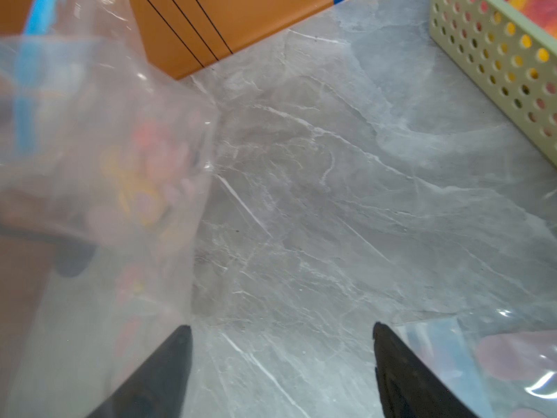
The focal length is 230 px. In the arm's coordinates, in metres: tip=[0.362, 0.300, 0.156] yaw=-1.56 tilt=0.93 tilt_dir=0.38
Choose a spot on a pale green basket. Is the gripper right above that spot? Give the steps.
Pale green basket: at (513, 82)
Spot straight below the gripper: (352, 321)
Gap right in the picture ~ 0.149 m
Gap up in the picture ~ 0.164 m
Picture right, in the arm's axes = (cos(yaw), sin(yaw)) = (cos(-1.56), sin(-1.56)) = (0.011, -1.000)
Picture up, in the arm's axes = (-sin(yaw), cos(yaw)) = (1.000, 0.011)
Move = gap right * picture right + gap up * picture up = 0.149 * (0.011, -1.000) + 0.164 * (1.000, 0.011) = (0.166, -0.147) m
Goal = tip + move = (0.362, 0.300) + (0.166, -0.147) = (0.528, 0.153) m
Distance to move = sqrt(0.166**2 + (-0.147)**2) = 0.222 m
Lined up (within 0.02 m)? 0.222 >= 0.02, so no
